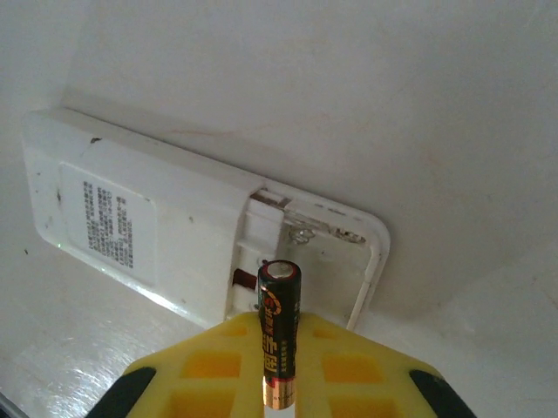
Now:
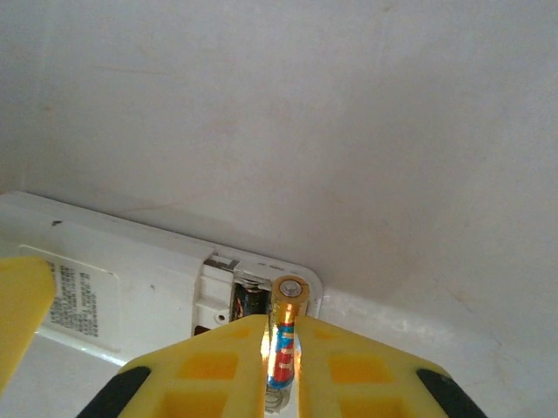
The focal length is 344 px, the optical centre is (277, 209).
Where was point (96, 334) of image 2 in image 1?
[131, 265]
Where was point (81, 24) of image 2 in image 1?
out of view
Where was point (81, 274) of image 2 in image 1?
[118, 199]
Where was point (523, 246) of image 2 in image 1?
out of view
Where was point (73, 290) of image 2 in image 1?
[110, 215]
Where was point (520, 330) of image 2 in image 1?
out of view
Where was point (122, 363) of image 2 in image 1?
[151, 298]
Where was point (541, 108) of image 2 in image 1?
out of view
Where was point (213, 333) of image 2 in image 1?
on the gripper
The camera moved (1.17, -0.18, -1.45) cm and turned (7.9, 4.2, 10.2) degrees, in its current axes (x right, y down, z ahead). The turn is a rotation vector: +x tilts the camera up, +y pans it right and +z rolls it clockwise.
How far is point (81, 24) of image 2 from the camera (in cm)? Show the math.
Same point in image 1: out of view, so can't triangulate
Estimated depth ~ 10.7 cm
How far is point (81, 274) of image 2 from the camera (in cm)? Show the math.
Same point in image 1: (118, 199)
Lens distortion: small
Corrected for the turn = (118, 199) rotated by (-7.9, -4.2, -10.2) degrees = (89, 279)
Shift in x = 89 - 81 = 8 px, too small to triangulate
Estimated depth ~ 11.1 cm
